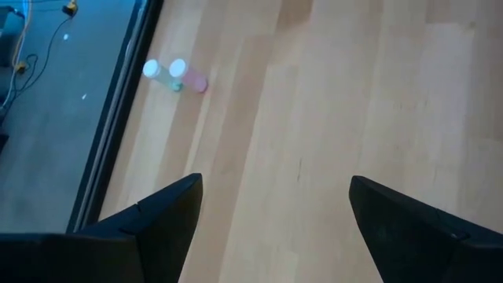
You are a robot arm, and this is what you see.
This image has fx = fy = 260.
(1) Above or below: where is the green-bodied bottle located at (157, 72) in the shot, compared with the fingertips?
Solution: Above.
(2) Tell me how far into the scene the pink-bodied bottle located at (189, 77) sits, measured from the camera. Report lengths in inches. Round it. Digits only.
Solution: 14
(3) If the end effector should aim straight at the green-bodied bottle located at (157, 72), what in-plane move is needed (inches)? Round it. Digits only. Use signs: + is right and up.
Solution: (-6, +1)
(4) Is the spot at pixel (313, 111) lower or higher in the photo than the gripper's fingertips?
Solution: Higher.
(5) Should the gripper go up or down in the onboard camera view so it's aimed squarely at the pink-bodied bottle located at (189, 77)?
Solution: up
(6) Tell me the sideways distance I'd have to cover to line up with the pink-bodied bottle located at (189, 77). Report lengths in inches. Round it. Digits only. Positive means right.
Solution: -4
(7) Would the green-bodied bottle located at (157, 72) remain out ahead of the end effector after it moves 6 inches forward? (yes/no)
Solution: Yes.
